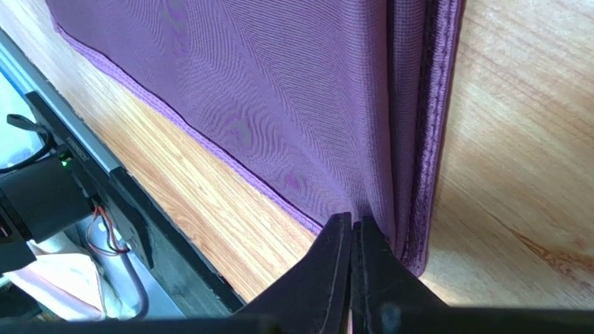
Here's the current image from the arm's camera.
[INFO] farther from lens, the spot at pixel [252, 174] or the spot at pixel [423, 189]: The spot at pixel [252, 174]
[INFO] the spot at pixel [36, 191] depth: 437 millimetres
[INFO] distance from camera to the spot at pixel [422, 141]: 113 millimetres
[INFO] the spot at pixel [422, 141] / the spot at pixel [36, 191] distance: 403 millimetres
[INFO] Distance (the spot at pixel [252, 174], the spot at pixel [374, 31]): 105 millimetres
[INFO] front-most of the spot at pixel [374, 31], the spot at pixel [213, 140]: The spot at pixel [374, 31]
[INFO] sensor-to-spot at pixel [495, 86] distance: 91 millimetres
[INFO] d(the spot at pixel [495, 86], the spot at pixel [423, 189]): 36 millimetres
